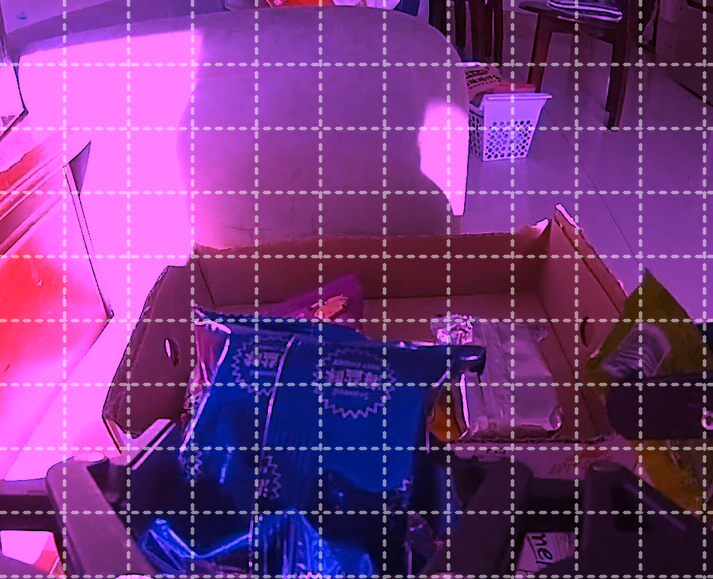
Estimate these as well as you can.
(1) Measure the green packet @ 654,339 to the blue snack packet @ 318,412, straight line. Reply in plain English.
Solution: In the real scene, the green packet @ 654,339 and the blue snack packet @ 318,412 are separated by 0.113 m, point to point.
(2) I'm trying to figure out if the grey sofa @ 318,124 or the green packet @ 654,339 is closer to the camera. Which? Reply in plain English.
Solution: Of the grey sofa @ 318,124 and the green packet @ 654,339, the lower depth value goes to the green packet.
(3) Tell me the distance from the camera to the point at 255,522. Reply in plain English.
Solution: Seen from the camera, the point at 255,522 lies at a depth of 0.111 m.
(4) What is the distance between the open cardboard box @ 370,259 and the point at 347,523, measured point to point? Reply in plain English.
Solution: As the crow flies, the open cardboard box @ 370,259 to the point at 347,523 is 0.310 m.
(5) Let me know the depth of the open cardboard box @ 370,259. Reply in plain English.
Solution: Judging by eye, the open cardboard box @ 370,259 is 0.409 m from the camera.
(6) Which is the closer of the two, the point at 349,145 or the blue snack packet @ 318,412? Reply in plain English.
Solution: Of the point at 349,145 and the blue snack packet @ 318,412, nearest the camera position is the blue snack packet @ 318,412.
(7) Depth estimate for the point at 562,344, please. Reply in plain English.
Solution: The point at 562,344 sits 0.374 m from the camera.
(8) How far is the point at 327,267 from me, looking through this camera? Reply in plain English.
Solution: The point at 327,267 is at a depth of 0.412 m.
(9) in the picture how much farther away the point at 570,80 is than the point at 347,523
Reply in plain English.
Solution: The depth of the point at 570,80 exceeds that of the point at 347,523 by 2.315 m.
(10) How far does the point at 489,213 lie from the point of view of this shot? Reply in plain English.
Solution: The camera sees the point at 489,213 at a depth of 1.253 m.
